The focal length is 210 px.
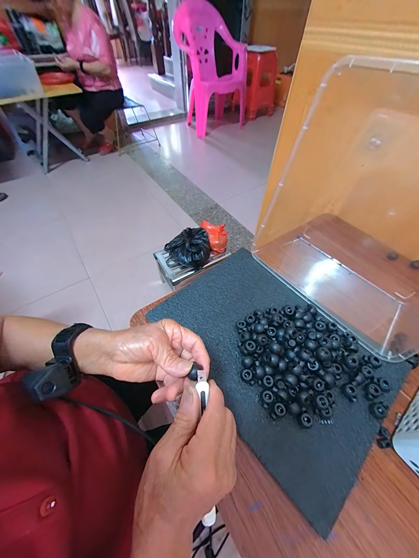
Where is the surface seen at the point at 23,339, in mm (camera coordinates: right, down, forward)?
(-242, 78, 267)

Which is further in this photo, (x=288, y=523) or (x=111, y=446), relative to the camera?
(x=111, y=446)

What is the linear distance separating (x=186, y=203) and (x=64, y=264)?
37.20 inches

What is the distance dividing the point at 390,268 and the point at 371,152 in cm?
24.8

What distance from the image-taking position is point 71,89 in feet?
4.729

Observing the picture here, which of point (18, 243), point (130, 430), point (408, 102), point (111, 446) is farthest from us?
point (18, 243)

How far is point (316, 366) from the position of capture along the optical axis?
0.283m

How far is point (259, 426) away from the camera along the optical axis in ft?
0.858

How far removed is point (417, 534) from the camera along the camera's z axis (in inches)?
8.51

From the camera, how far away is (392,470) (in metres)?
0.246

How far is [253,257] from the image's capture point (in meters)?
0.432

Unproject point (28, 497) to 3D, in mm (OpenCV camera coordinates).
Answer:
(-161, 195, 183)

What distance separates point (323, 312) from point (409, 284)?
23.2cm

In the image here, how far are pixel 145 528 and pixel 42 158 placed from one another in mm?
2529

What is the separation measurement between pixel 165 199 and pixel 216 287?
1396 mm

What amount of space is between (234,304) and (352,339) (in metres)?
0.193

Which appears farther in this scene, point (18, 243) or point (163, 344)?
point (18, 243)

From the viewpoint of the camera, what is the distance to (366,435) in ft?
0.849

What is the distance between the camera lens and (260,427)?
0.261m

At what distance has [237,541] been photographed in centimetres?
21.5

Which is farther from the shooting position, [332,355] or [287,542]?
[332,355]

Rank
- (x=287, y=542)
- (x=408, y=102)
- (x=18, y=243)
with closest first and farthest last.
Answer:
(x=287, y=542) < (x=408, y=102) < (x=18, y=243)

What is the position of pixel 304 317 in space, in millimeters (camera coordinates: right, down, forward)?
(153, 62, 330)
